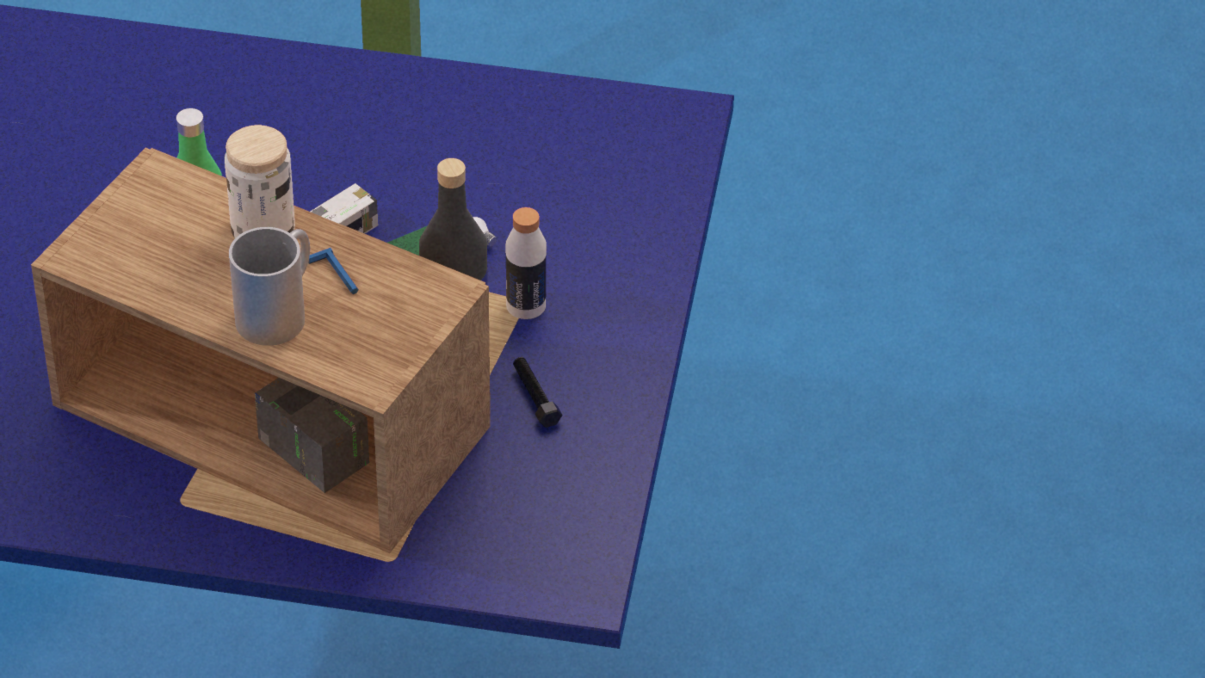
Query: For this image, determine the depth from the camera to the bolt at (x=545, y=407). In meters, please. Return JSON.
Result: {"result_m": 3.61}
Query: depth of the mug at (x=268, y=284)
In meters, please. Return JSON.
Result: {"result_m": 3.33}
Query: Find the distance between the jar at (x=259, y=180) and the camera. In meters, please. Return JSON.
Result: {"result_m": 3.42}
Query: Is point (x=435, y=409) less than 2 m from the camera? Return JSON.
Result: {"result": false}
